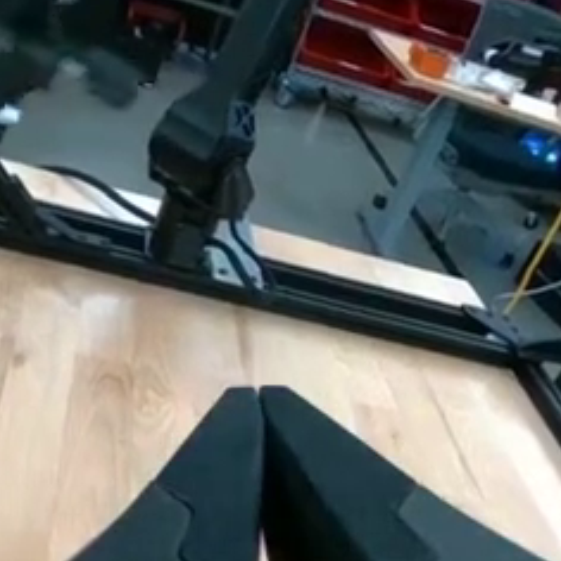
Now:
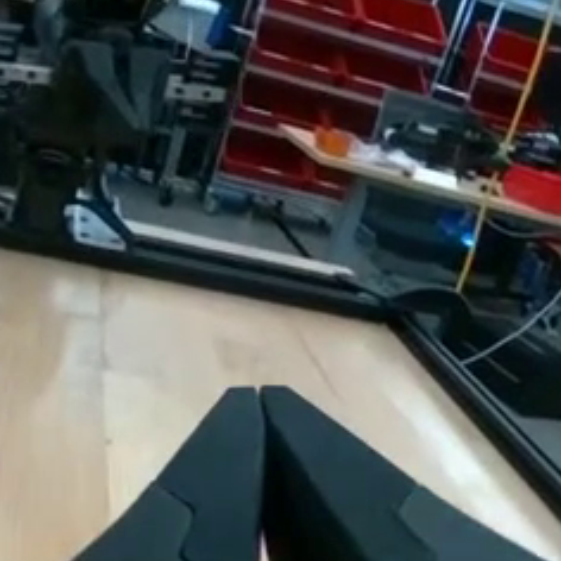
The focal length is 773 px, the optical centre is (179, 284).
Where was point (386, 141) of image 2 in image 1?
[485, 61]
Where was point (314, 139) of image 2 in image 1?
[408, 54]
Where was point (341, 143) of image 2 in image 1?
[437, 63]
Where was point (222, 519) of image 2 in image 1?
on the gripper
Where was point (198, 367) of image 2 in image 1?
hidden
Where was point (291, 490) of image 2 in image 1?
on the gripper
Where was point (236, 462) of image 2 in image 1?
on the gripper
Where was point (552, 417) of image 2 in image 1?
out of view
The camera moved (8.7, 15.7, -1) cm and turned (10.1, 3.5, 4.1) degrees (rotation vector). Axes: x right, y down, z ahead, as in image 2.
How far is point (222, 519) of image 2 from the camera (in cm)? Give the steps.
Same point in image 1: it moves with the camera, so can't triangulate
Depth by eye ≈ 6.7 cm
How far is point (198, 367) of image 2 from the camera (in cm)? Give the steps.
Same point in image 1: hidden, so can't triangulate
Depth by eye ≈ 56.9 cm
